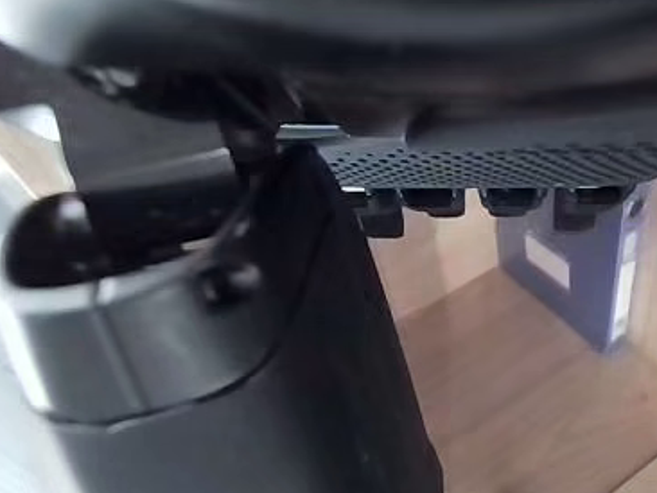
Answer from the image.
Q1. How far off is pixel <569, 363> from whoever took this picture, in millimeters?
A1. 546 millimetres.

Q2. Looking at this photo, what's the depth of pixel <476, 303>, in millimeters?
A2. 632 millimetres.

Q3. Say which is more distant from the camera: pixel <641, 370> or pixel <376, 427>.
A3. Pixel <641, 370>.

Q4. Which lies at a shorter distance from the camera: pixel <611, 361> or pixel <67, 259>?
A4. Pixel <67, 259>.

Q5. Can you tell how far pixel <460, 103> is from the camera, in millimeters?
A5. 55 millimetres.

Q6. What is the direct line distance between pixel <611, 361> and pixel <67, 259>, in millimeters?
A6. 592 millimetres.

